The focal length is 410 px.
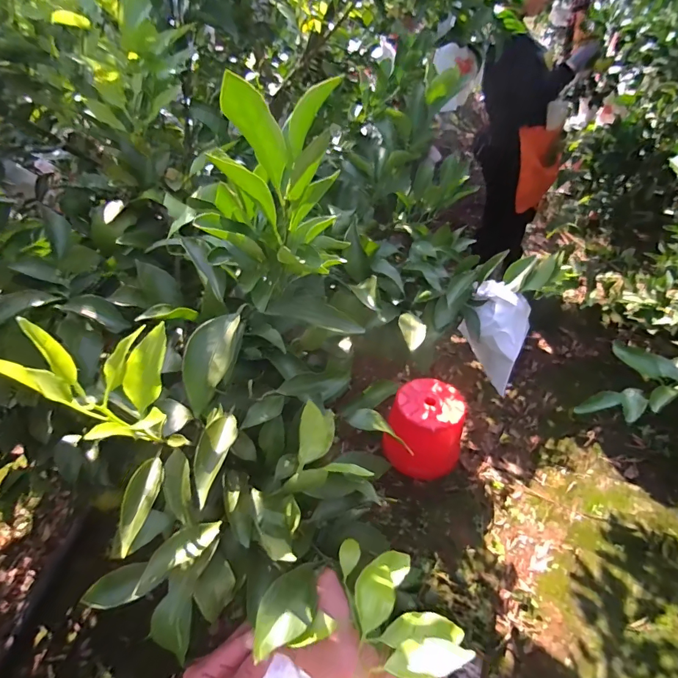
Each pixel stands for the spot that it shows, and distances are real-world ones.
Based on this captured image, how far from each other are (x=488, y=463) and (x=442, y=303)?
1.221 m

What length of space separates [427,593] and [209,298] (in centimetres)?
116.9

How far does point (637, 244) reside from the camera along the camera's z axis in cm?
224.9

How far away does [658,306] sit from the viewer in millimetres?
1045

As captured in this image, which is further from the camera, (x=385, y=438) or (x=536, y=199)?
(x=536, y=199)

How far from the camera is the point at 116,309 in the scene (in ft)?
1.369

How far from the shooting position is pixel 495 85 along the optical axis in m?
1.559

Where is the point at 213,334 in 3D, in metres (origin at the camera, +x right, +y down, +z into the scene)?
(-0.102, -0.004, 0.334)

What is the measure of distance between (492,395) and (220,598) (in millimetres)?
1629

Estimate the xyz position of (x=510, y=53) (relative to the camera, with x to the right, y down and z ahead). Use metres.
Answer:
(0.614, -1.020, 1.470)

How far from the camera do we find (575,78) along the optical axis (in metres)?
1.539

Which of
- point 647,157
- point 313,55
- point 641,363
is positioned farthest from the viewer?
point 647,157

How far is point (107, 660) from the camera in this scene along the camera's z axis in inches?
43.39

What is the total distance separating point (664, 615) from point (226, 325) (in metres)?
1.416

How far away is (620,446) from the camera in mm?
1472

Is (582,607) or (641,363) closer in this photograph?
(641,363)

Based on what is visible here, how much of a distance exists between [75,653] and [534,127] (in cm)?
228.2

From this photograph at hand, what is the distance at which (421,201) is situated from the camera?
652mm

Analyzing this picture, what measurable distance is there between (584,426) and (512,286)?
1.294 m

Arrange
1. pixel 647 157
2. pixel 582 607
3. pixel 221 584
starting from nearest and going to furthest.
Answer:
pixel 221 584 < pixel 582 607 < pixel 647 157

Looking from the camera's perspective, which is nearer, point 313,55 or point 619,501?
point 313,55

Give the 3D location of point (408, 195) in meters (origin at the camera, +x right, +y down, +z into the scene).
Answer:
(0.112, -0.230, 0.658)

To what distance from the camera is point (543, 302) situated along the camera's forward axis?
218.2cm
